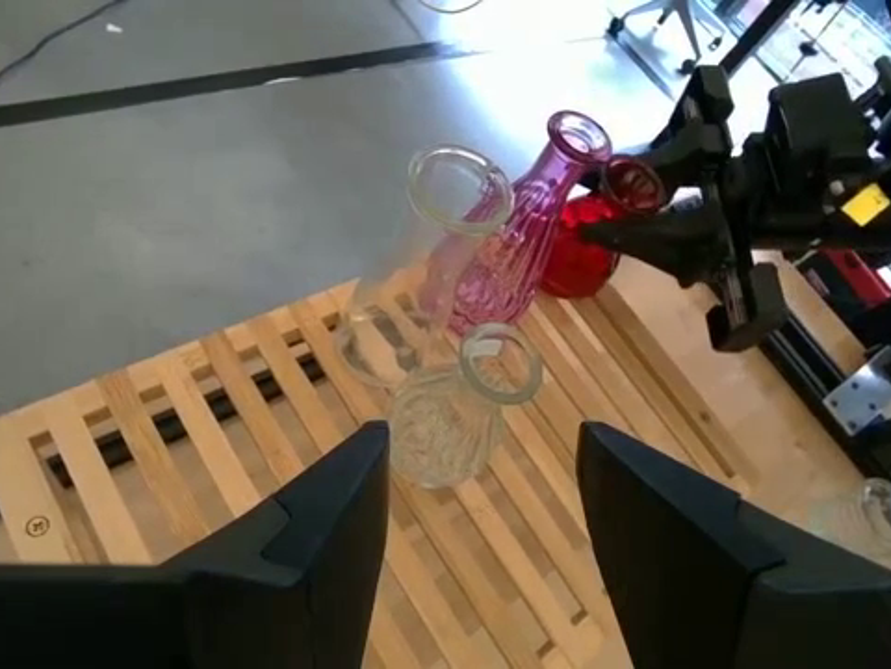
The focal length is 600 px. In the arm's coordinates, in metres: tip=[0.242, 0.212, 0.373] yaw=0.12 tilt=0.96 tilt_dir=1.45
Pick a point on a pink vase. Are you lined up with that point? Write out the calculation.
Pink vase: at (498, 287)
Going straight down, the gripper lands at: (300, 617)
Offset right in the picture ~ 0.094 m
Offset up in the picture ~ 0.186 m
Picture right, in the arm's axes = (cos(yaw), sin(yaw)) = (cos(0.12), sin(0.12)) = (0.993, 0.120)
Picture up, in the arm's axes = (-sin(yaw), cos(yaw)) = (-0.120, 0.993)
Move = offset right * picture right + offset up * picture up = 0.094 * (0.993, 0.120) + 0.186 * (-0.120, 0.993) = (0.071, 0.196) m
New position = tip + move = (0.242, 0.212) + (0.071, 0.196) = (0.313, 0.408) m
Length of the move = sqrt(0.071**2 + 0.196**2) = 0.208 m
Lined up (within 0.02 m)? 0.208 >= 0.02, so no
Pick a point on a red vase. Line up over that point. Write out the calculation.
Red vase: at (580, 268)
Going straight down, the gripper lands at: (300, 617)
Offset right in the picture ~ 0.157 m
Offset up in the picture ~ 0.219 m
Picture right, in the arm's axes = (cos(yaw), sin(yaw)) = (cos(0.12), sin(0.12)) = (0.993, 0.120)
Picture up, in the arm's axes = (-sin(yaw), cos(yaw)) = (-0.120, 0.993)
Move = offset right * picture right + offset up * picture up = 0.157 * (0.993, 0.120) + 0.219 * (-0.120, 0.993) = (0.130, 0.236) m
New position = tip + move = (0.242, 0.212) + (0.130, 0.236) = (0.372, 0.448) m
Length of the move = sqrt(0.130**2 + 0.236**2) = 0.269 m
Lined up before moving (within 0.02 m)? 0.269 >= 0.02, so no
